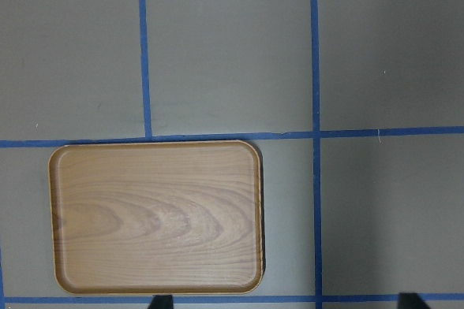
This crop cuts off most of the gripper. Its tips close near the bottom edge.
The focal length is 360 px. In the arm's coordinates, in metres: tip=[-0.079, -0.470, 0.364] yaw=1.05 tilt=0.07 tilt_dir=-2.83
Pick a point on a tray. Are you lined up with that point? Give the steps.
Tray: pixel (155, 217)
Where the gripper would land: (277, 196)
Gap right in the picture ~ -0.181 m
Gap up in the picture ~ -0.030 m
Picture right, in the arm's axes = (cos(yaw), sin(yaw)) = (cos(1.05), sin(1.05)) = (0.498, 0.867)
Picture up, in the arm's axes = (-sin(yaw), cos(yaw)) = (-0.867, 0.498)
Move = gap right * picture right + gap up * picture up = -0.181 * (0.498, 0.867) + (-0.030) * (-0.867, 0.498) = (-0.064, -0.172) m
Goal = tip + move = (-0.079, -0.470) + (-0.064, -0.172) = (-0.143, -0.642) m
Length of the move = sqrt((-0.064)**2 + (-0.172)**2) = 0.184 m
Lined up (within 0.02 m)? 0.184 >= 0.02, so no
